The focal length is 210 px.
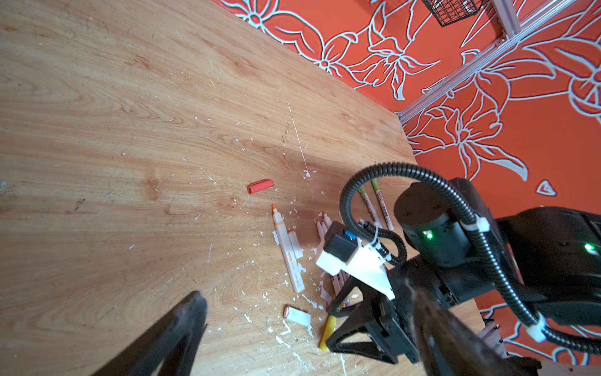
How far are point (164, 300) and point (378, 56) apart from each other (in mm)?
764

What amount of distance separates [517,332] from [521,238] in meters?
0.647

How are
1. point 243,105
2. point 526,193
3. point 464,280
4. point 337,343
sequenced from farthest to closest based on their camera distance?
point 526,193 → point 243,105 → point 337,343 → point 464,280

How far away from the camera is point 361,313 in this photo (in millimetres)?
235

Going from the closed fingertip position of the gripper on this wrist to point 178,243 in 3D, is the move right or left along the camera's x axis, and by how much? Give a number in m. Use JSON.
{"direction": "left", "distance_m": 0.142}

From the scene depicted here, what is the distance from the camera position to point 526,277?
0.187 m

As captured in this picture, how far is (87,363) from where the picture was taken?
0.167 m

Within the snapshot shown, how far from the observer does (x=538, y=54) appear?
62.3 cm

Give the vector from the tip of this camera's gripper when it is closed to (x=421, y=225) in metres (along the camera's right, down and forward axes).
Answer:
(0.106, -0.013, 0.097)

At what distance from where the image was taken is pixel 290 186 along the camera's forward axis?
14.49 inches

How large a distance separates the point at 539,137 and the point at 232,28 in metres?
0.858

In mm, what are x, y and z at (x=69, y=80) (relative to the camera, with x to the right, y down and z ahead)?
(-266, -105, 237)

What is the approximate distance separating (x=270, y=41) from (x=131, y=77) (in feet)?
1.138

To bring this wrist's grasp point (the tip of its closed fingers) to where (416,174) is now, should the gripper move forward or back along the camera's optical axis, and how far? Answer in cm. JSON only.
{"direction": "forward", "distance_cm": 6.9}

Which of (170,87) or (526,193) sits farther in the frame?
(526,193)

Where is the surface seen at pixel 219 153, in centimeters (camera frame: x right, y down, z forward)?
(-12.7, -3.9, 31.4)

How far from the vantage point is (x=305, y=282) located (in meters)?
0.309

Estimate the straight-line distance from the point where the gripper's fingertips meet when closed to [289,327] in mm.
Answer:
215

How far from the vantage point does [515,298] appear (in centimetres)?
17.5

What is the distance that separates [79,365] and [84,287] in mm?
54

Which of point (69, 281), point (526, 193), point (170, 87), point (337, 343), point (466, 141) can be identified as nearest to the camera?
point (69, 281)

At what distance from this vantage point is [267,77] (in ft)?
1.501

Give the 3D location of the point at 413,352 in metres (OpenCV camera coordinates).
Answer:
(0.111, 0.165, 0.216)

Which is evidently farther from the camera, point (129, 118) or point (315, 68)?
point (315, 68)

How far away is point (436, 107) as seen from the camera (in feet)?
2.749

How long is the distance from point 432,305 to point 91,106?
1.169 ft

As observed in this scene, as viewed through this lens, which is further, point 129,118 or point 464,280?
point 129,118
